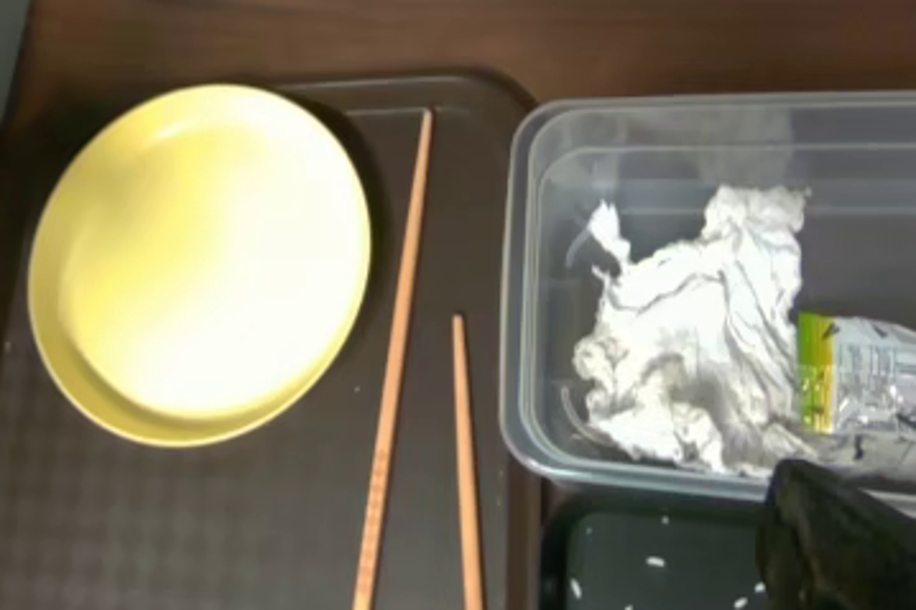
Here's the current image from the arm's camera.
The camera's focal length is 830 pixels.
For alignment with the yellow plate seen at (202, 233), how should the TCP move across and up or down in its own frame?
7.4 cm left, 11.4 cm down.
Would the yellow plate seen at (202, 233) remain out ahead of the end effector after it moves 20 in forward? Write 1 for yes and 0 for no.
0
